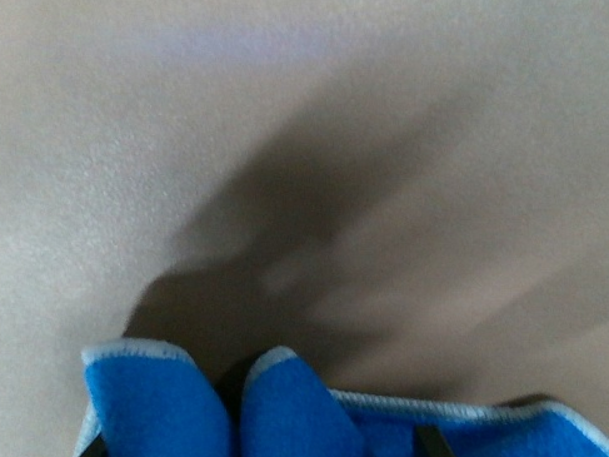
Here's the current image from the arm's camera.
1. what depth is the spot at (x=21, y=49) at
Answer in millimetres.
128 mm.
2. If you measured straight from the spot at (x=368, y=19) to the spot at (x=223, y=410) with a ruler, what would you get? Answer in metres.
0.120 m.
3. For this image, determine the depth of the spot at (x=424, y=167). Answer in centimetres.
13.3 cm.
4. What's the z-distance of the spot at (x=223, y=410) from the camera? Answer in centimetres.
15.1 cm.
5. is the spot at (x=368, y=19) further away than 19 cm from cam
No.
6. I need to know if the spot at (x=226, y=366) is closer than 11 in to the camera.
Yes.
